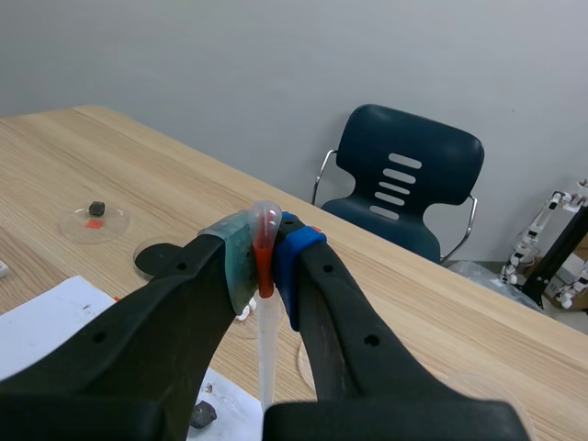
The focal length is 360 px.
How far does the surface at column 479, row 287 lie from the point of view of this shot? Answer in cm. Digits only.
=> 59.6
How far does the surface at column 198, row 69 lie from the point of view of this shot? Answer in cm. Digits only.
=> 112.5
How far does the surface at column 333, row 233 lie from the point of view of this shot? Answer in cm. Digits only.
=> 63.7
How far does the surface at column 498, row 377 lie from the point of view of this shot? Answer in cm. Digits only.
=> 45.1
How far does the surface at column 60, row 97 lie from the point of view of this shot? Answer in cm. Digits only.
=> 113.9
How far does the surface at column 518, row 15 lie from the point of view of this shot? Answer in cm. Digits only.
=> 110.2
